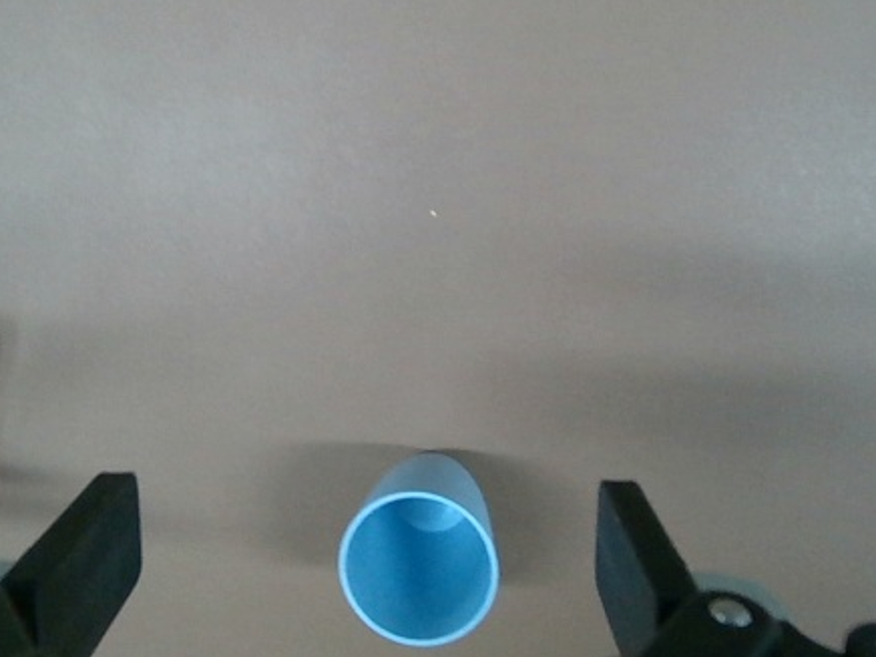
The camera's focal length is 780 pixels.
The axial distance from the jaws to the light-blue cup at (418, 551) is 29.3 centimeters.
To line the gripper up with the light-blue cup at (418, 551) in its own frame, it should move 1.0 centimeters to the right and 16.0 centimeters down.
